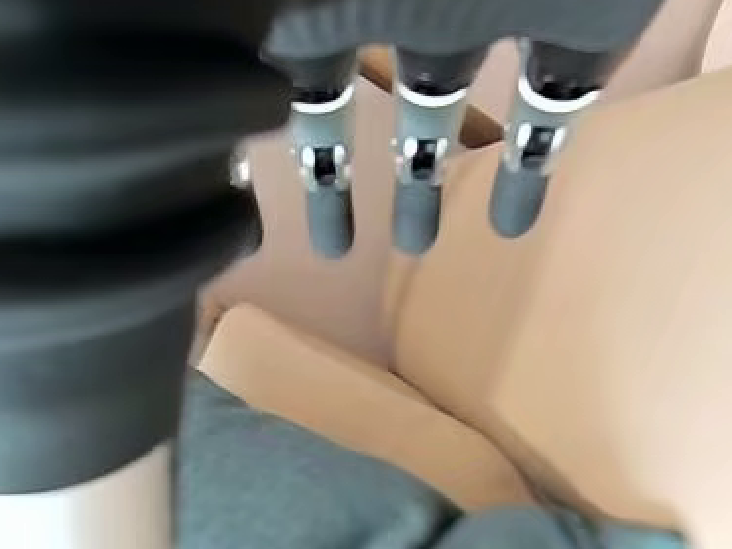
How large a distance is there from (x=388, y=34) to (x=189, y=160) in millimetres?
37

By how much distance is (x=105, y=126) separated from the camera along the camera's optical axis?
48mm

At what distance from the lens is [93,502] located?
0.060 metres

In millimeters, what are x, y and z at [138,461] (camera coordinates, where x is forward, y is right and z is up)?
(62, -24, -20)

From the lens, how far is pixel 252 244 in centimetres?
7.1

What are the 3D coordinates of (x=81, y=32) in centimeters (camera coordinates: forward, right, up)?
(4.6, -2.0, 1.7)

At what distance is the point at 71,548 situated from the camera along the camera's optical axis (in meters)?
0.061

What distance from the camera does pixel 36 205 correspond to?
4.9 centimetres

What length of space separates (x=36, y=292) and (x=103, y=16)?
22 mm

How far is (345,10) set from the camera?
0.251ft

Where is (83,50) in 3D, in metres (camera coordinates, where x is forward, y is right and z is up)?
(0.046, -0.020, 0.016)

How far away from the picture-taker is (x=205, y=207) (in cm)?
6.1

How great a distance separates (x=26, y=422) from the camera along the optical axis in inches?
2.19

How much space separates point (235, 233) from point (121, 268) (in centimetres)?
1.5

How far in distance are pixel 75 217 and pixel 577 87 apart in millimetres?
113

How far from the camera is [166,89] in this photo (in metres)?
0.051
